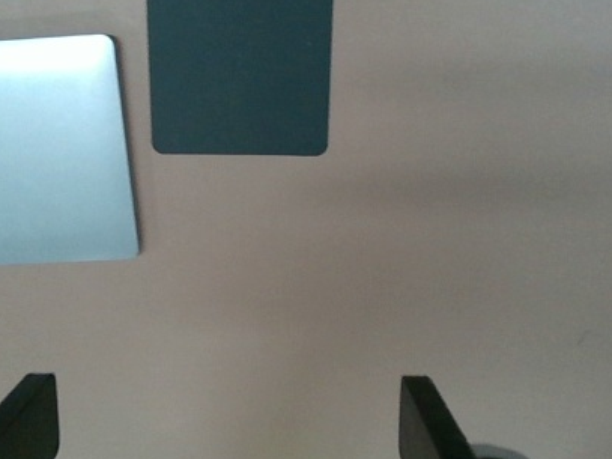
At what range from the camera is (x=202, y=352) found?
61.1cm

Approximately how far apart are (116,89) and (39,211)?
0.465 ft

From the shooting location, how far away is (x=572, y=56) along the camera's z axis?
53.1 centimetres

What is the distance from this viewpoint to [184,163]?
21.29 inches

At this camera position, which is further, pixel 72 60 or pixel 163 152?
pixel 163 152

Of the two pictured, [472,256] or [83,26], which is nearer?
[83,26]

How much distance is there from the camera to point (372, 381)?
0.635 metres

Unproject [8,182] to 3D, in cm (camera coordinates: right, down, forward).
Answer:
(-28.0, -4.4, 52.7)

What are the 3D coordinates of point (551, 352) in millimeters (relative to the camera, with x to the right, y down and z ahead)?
(255, 127, 636)

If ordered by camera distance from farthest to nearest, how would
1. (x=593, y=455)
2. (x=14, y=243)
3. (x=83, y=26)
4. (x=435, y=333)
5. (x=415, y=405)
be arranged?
(x=593, y=455) → (x=435, y=333) → (x=14, y=243) → (x=83, y=26) → (x=415, y=405)

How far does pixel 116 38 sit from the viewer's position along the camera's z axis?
0.497 m

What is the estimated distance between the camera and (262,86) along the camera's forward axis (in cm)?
52.0

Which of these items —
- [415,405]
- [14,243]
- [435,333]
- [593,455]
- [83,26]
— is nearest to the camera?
[415,405]

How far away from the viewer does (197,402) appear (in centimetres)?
63.2

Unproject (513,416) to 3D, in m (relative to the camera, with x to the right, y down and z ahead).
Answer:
(0.223, 0.200, 0.661)

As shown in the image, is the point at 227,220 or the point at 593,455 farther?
the point at 593,455

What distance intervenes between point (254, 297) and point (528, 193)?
0.285 metres

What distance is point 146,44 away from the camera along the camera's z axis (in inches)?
19.71

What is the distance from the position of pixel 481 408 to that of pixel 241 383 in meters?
0.261

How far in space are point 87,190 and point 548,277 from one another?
1.510 feet

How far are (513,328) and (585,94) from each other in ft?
0.800

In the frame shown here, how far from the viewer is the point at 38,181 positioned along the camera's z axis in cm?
52.8

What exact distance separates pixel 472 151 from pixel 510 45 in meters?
0.100
